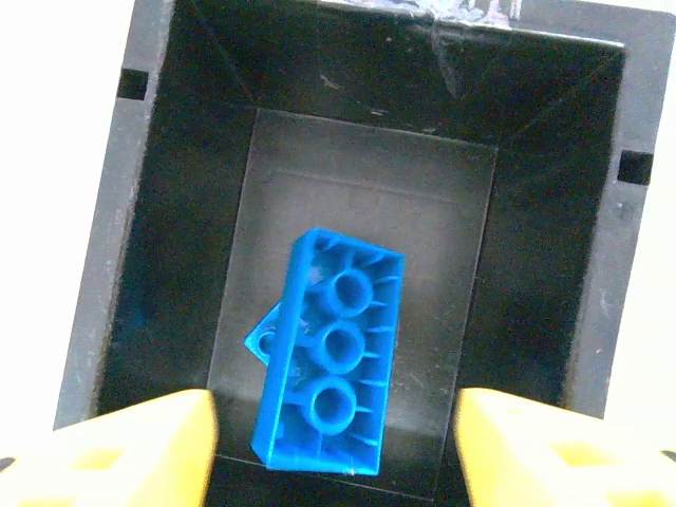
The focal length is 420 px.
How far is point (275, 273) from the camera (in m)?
0.166
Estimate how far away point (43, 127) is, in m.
0.176
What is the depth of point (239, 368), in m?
0.166
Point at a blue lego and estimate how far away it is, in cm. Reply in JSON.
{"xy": [349, 342], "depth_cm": 12.9}
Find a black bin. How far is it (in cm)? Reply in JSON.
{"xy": [472, 137], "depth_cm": 15.6}
